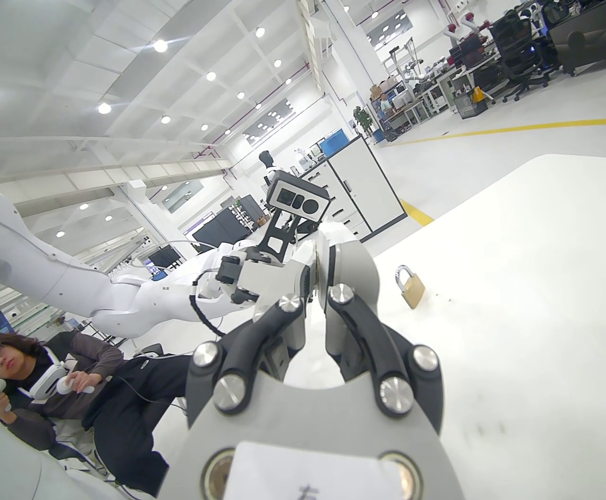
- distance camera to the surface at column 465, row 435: 0.18m
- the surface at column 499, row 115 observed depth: 2.78m
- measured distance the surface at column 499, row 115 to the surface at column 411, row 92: 2.34m
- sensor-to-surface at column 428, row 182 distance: 2.46m
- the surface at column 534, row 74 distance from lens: 2.79m
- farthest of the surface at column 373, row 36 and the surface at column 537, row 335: the surface at column 373, row 36
